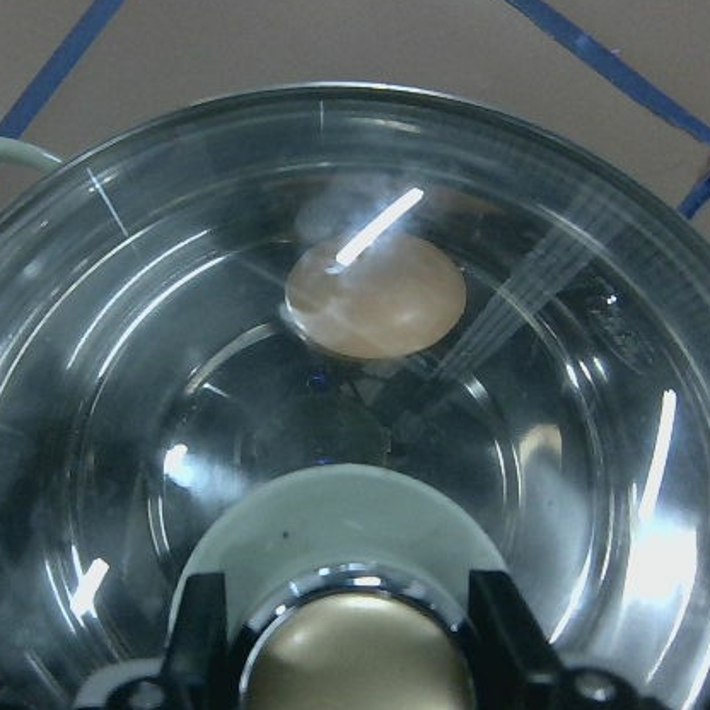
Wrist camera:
Please find the distance between the beige knob near (352, 673) and the gripper's fingertips. Round it.
around 3 centimeters

By how much should the gripper move forward to bring its tips level with the lid near (45, 436)? Round it.
around 8 centimeters

Forward gap along the tool axis between gripper tips and the egg near (372, 294)? Round it.
around 11 centimeters

What's the lateral misalignment of the lid near (45, 436) relative to the jaws? Round it.
left: 8 centimeters

gripper has to go left to reach the egg near (372, 294)? (yes/no)
no

